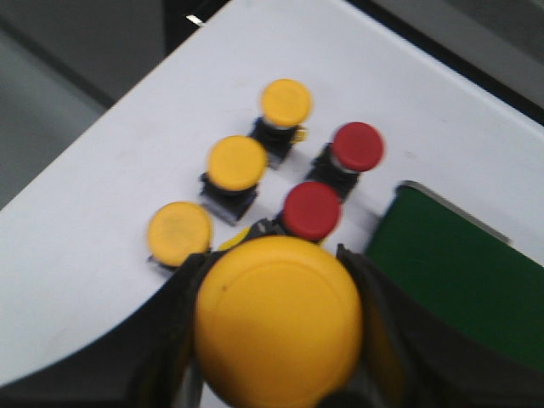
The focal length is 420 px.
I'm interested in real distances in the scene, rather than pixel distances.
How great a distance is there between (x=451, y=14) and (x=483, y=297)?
26.5 cm

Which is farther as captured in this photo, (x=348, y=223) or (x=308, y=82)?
(x=308, y=82)

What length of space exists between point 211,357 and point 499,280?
0.237m

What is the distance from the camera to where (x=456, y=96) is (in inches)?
16.30

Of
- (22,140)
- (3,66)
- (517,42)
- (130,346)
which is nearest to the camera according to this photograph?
(130,346)

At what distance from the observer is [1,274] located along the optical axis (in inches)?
11.19

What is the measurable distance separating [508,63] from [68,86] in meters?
1.116

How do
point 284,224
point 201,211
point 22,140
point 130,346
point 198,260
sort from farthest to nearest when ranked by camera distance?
point 22,140, point 284,224, point 201,211, point 198,260, point 130,346

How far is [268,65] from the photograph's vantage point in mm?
392

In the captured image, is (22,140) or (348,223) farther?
(22,140)

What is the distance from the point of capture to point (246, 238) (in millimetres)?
260

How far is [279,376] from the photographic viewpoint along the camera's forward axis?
9.0 cm

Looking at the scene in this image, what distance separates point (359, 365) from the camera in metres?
0.102

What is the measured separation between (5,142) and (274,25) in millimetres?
963

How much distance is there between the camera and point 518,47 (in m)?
0.375

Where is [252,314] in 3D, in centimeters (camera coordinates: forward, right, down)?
(9.4, -0.5, 2.9)

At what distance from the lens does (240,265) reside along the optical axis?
0.099 meters

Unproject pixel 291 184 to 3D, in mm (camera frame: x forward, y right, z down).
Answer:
(349, 16, 0)

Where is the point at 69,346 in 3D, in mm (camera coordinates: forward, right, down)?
(275, -133, 105)

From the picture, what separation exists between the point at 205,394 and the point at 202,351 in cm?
21.1

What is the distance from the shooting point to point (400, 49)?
427mm

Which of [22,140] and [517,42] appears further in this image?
[22,140]

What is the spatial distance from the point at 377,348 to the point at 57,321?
258mm
